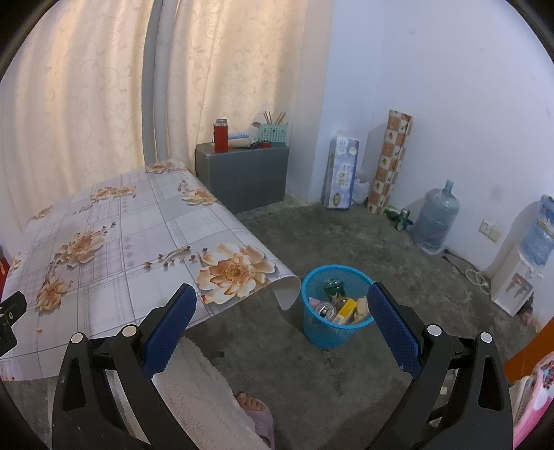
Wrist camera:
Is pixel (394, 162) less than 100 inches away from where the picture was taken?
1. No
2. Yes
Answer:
2. Yes
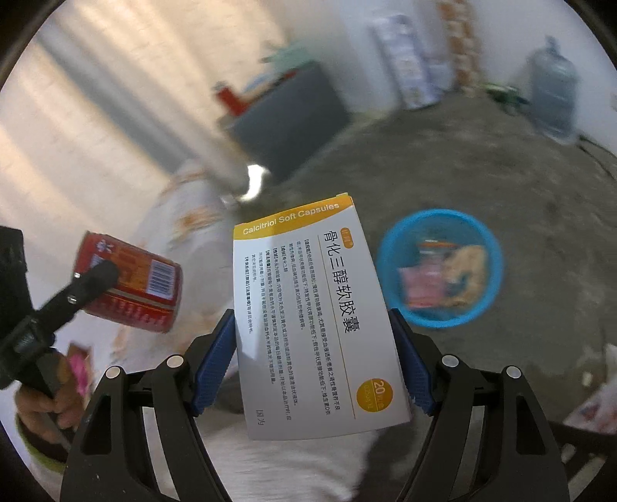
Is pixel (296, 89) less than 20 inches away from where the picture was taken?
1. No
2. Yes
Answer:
1. No
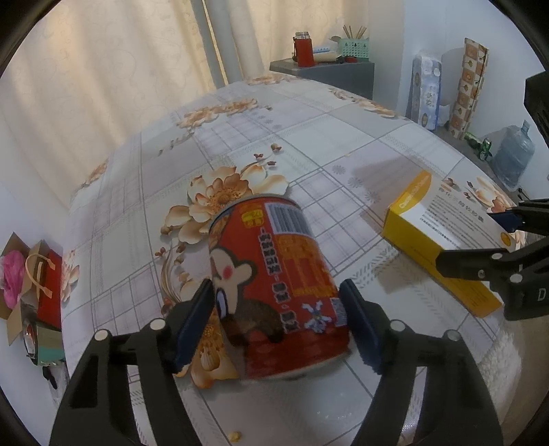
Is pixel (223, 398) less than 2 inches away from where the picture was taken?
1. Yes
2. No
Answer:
2. No
